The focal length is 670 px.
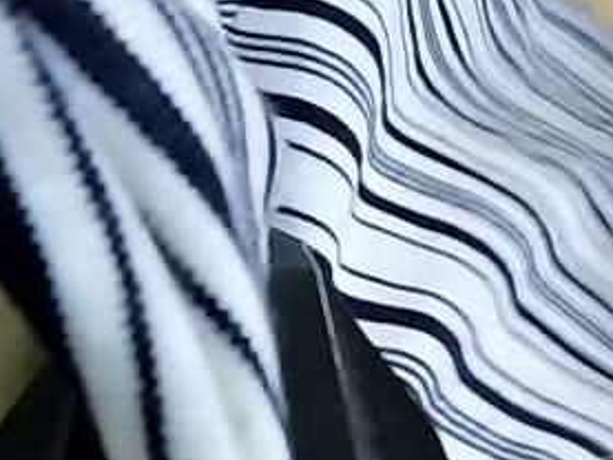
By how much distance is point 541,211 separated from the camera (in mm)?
171

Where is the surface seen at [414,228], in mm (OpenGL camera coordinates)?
(22, 0, -140)

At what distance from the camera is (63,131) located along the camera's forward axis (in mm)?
50

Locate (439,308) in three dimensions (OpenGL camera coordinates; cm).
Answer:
(2.6, -1.5, -13.7)

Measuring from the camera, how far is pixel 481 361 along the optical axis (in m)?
0.14

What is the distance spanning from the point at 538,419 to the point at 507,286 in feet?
0.09

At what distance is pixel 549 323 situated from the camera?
158 mm

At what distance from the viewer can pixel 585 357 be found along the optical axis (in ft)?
0.53

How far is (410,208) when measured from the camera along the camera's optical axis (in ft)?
0.46

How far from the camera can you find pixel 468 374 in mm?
137

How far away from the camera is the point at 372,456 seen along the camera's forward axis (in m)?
0.06

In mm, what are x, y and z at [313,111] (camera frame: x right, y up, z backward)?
(1, 21, -118)

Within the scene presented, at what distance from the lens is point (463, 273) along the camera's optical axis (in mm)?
145
